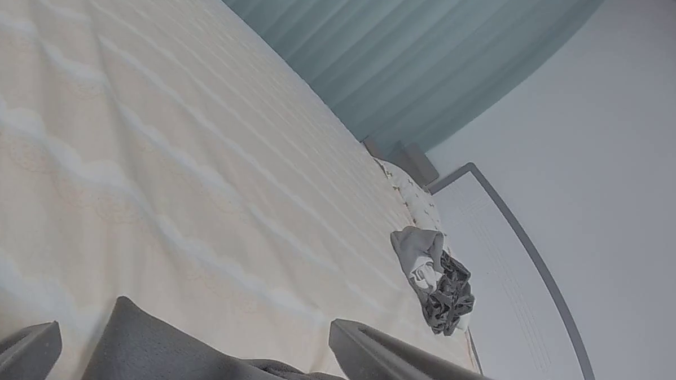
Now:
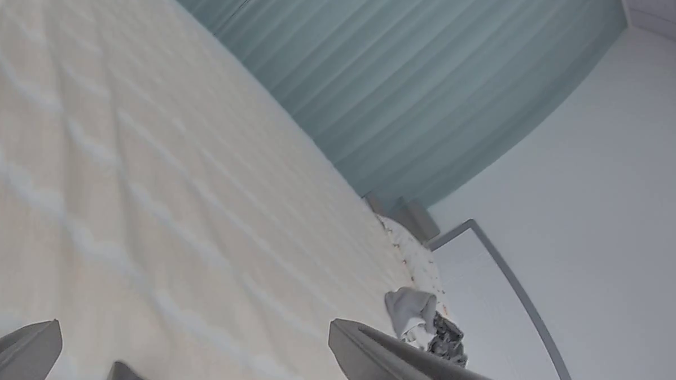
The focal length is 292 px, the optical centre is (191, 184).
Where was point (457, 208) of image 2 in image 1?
[455, 152]
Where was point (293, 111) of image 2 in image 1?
[285, 56]
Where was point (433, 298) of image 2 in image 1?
[439, 236]
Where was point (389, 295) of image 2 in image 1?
[394, 233]
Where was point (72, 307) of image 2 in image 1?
[59, 235]
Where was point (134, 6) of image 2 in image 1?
out of view
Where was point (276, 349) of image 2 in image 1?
[292, 282]
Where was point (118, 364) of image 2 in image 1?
[121, 300]
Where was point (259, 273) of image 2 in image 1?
[267, 203]
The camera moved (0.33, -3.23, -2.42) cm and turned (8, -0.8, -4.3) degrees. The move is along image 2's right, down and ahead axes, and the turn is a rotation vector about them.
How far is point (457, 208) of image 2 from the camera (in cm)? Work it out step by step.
Match in image 1: (455, 152)
Lens distortion: too large to triangulate
Estimated depth ≈ 140.1 cm
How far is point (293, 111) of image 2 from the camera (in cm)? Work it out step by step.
Match in image 1: (285, 56)
Lens distortion: too large to triangulate
Estimated depth ≈ 151.0 cm
